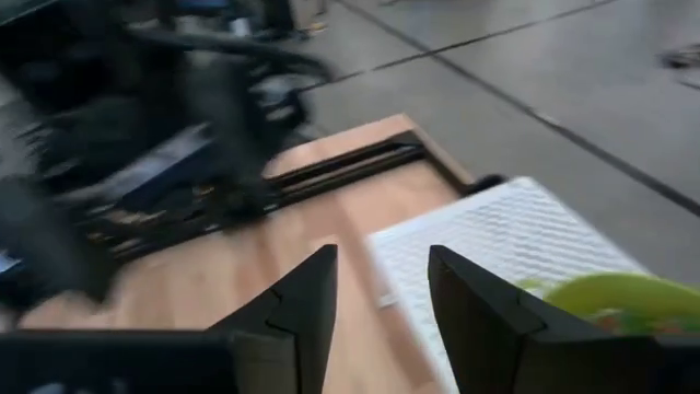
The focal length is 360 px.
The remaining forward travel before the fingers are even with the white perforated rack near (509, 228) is 25.2 centimeters.
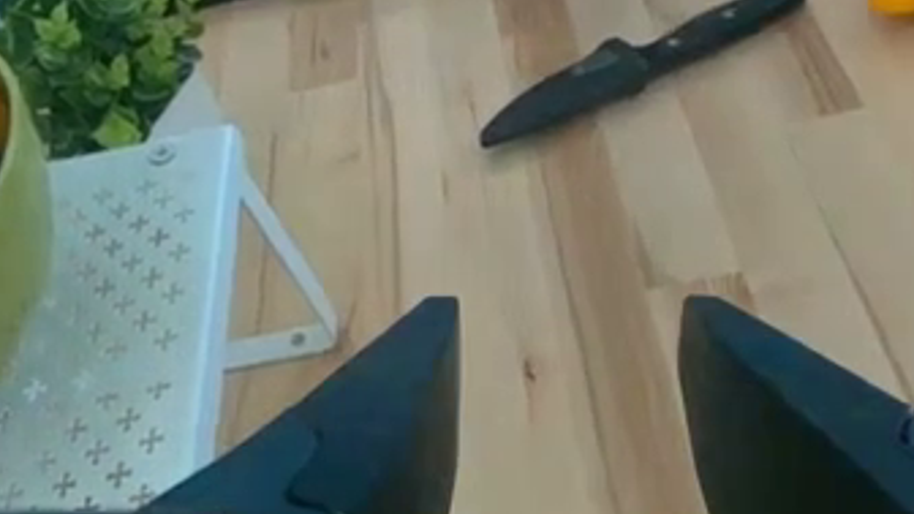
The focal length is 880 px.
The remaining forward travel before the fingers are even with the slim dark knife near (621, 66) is 36.9 centimeters.
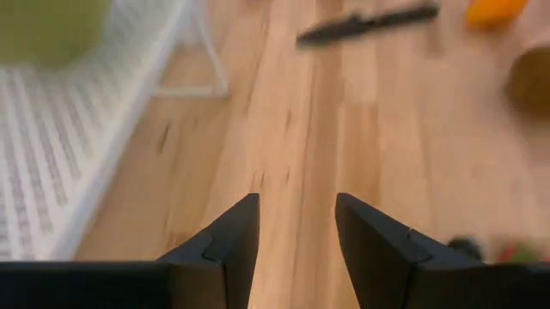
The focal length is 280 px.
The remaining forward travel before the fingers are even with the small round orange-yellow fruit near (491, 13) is 29.2 centimeters.
